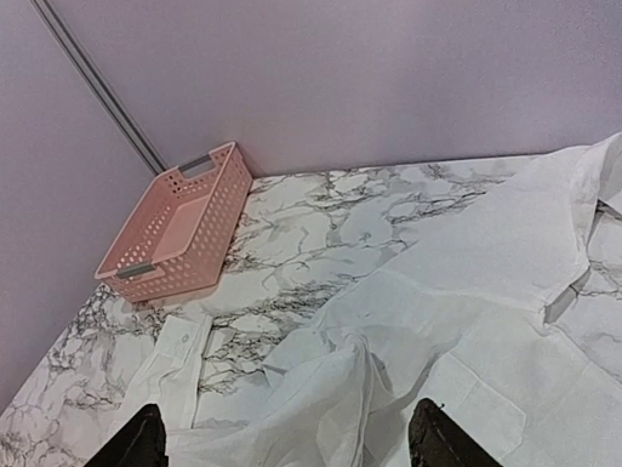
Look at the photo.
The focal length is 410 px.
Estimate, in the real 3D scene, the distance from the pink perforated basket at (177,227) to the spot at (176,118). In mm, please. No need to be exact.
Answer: roughly 216 millimetres
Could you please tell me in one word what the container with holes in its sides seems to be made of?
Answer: Plastic
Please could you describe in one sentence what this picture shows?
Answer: A rumpled white garment lies spread across a marble-patterned surface near a pink perforated basket, with two black gripper fingers at the bottom edge and plain greyish walls behind.
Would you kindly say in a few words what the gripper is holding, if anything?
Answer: Nothing, its fingers are open
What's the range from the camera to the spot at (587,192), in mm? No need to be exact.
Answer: roughly 352 millimetres
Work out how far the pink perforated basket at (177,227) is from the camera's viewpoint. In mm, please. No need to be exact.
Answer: roughly 776 millimetres
